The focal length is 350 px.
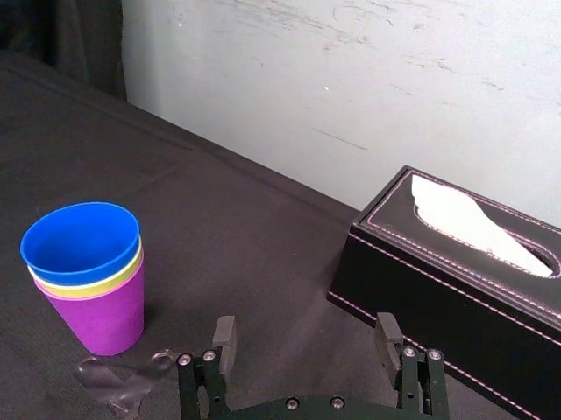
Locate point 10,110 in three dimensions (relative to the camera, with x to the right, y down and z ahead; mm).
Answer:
(-417, -160, 521)

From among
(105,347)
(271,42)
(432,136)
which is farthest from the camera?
(271,42)

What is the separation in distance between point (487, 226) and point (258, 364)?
0.674 feet

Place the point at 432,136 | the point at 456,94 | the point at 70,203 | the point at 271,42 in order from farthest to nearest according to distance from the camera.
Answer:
the point at 271,42 → the point at 432,136 → the point at 456,94 → the point at 70,203

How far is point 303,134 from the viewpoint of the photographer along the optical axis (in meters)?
0.744

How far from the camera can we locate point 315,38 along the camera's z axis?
2.076ft

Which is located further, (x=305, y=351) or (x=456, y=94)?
(x=456, y=94)

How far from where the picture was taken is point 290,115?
742 millimetres

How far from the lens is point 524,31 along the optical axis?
464 mm

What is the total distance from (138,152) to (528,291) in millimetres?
463

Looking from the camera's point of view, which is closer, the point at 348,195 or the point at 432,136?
the point at 432,136

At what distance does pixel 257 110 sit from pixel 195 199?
435 millimetres

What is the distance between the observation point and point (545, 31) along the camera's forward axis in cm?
45.2

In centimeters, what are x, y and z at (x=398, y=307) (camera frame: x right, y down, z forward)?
(9.2, 7.4, 27.7)

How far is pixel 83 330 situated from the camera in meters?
0.224

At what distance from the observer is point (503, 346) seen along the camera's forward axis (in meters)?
0.236

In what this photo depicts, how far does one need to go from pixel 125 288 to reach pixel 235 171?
28.0cm

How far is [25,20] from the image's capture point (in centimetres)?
71.9

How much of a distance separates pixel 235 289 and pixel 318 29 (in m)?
0.518

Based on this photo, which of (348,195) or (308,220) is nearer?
(308,220)

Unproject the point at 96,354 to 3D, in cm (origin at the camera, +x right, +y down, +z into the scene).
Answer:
(-13.9, 10.4, 25.4)

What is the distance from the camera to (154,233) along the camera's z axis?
362 millimetres

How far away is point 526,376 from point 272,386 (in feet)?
0.586
